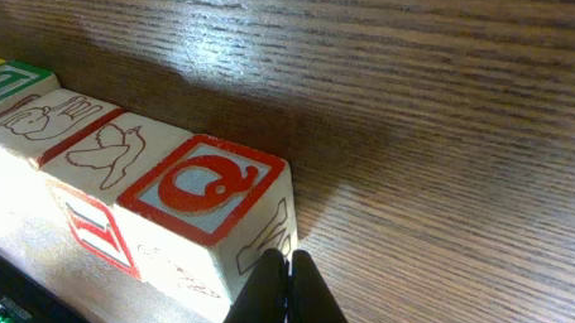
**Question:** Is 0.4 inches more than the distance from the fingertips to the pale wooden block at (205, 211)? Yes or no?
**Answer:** no

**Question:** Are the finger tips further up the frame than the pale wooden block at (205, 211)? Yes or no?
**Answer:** no

